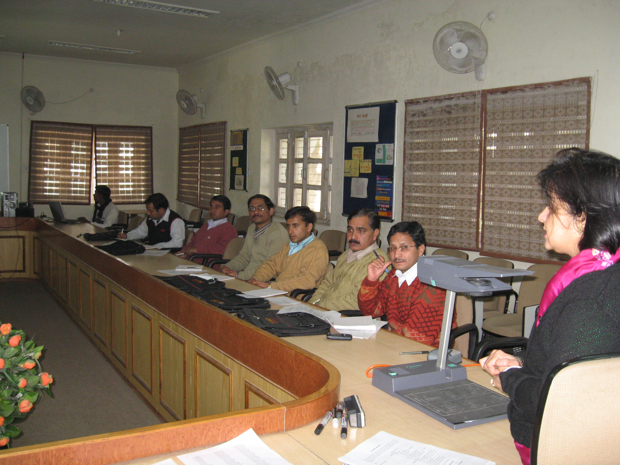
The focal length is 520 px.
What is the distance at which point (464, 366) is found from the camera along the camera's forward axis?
1.85 metres

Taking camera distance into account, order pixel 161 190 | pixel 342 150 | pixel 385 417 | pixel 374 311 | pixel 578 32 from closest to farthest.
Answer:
pixel 385 417, pixel 374 311, pixel 578 32, pixel 342 150, pixel 161 190

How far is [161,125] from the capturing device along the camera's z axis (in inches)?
396

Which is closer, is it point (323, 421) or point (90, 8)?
point (323, 421)

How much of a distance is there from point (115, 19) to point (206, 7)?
4.80ft

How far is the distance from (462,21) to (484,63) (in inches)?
18.5

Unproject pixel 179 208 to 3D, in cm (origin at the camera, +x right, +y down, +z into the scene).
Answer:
(-254, -47, 1013)

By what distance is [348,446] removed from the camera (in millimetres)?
1305

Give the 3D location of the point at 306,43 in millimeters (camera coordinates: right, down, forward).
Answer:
(-50, -2389, 6582)

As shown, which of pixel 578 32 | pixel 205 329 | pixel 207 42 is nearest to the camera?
pixel 205 329

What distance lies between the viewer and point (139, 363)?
11.6 feet

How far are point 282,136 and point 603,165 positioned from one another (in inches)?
258

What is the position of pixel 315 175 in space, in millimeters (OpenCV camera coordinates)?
(67, -745, 6746)

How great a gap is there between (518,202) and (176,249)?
3.49 m

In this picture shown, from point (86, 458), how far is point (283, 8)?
574 centimetres

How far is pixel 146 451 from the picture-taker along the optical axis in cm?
114

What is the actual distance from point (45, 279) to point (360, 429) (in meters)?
6.47

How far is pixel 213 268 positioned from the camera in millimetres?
5332

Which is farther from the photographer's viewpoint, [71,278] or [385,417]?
[71,278]

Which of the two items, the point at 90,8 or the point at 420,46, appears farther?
the point at 90,8

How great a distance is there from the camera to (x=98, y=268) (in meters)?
4.45

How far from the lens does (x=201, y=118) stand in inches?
364

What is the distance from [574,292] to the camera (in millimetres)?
1061
